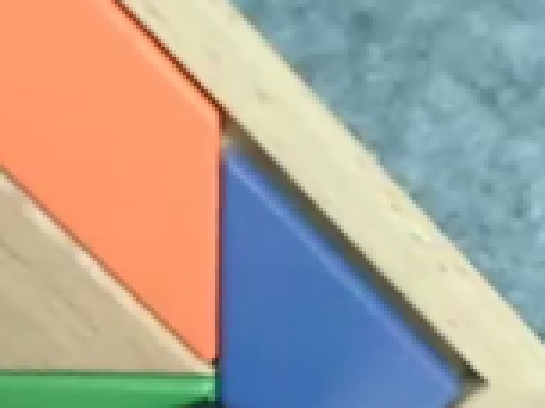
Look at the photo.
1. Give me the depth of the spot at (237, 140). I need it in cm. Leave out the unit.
10.8
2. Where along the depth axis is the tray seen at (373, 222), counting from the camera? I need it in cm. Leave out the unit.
10.7
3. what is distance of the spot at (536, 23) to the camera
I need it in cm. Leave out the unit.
10.7
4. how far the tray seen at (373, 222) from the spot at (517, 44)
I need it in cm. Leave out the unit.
2.9
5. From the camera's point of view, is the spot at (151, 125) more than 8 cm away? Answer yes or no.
Yes
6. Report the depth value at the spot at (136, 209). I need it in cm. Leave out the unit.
10.9
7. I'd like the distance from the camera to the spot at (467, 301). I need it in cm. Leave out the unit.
10.9
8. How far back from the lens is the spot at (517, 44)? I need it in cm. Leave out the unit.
10.8
